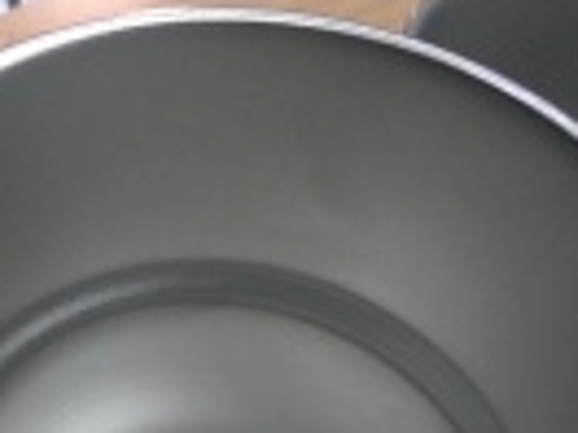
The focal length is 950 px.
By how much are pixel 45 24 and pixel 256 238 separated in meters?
0.362

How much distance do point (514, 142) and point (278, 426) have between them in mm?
44

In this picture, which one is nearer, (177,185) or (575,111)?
(177,185)

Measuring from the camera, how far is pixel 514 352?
98 millimetres

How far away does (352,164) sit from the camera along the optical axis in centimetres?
9.9

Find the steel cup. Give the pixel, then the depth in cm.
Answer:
(251, 413), 11.4 cm

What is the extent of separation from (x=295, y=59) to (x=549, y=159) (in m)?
0.025

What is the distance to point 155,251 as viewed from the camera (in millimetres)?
102

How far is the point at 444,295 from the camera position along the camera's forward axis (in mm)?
101

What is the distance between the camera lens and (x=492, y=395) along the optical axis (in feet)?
0.329

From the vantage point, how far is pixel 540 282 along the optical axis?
0.310ft

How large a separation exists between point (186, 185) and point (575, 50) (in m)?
0.119

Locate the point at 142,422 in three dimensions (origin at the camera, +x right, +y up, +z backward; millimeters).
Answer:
(-18, -24, -112)

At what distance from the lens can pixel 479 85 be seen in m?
0.092

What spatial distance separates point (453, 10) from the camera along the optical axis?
0.578ft

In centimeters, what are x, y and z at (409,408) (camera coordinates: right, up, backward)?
(1.2, -2.1, -10.6)

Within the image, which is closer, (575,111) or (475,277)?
(475,277)
